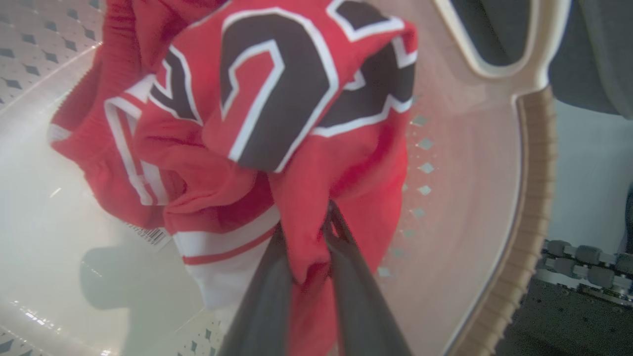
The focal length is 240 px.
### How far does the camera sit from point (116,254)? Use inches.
around 7 in

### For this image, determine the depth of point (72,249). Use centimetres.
around 17 cm

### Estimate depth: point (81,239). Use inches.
around 7 in

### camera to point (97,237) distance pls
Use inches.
around 7 in

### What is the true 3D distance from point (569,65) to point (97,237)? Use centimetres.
around 40 cm

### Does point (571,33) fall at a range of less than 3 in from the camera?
no

